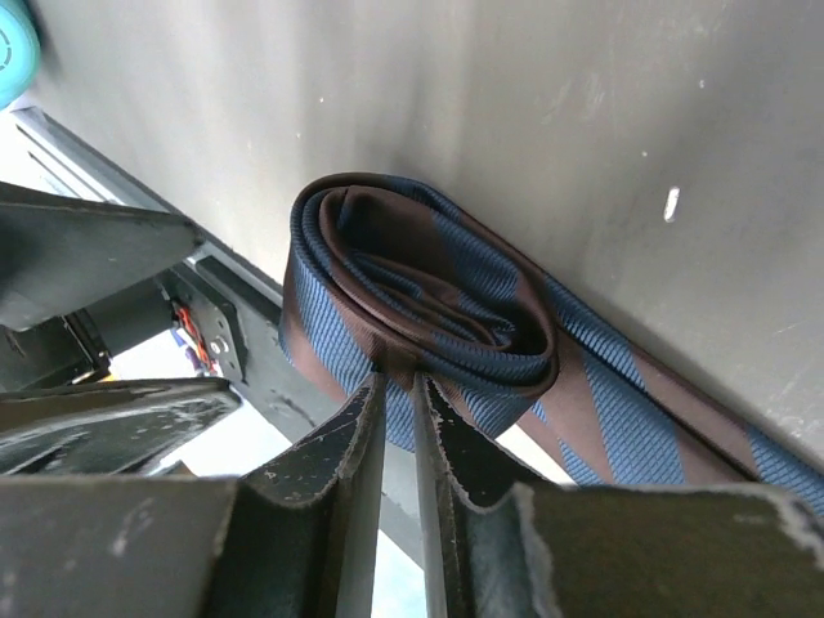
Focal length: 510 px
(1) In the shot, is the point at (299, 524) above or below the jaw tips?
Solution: In the shot, the point at (299, 524) is below the jaw tips.
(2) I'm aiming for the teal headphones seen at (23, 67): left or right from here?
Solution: Hmm, left.
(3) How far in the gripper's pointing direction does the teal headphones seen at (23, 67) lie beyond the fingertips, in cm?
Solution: 25.0 centimeters or so.
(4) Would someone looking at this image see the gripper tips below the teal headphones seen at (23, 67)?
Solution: Yes.
